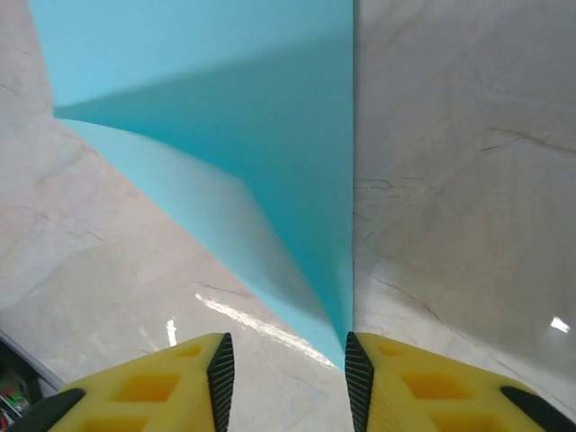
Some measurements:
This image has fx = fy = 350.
I'm wondering how far the paper plane seen at (270, 154) is from point (391, 237).
Answer: 0.044 m.
Is point (503, 273) farther from the camera than point (243, 238)?
Answer: No.
So how far away from us is the paper plane seen at (270, 154) in this picture?
Answer: 0.110 m.
What distance separates point (391, 237) from the camera?
Answer: 0.100 m.
So which is further, point (153, 202) or point (268, 219)?
Answer: Point (153, 202).
Estimate the distance that separates point (309, 151) and point (367, 294).
Answer: 0.048 m.
What's the range from the camera to point (367, 294)?
Answer: 0.110 m.
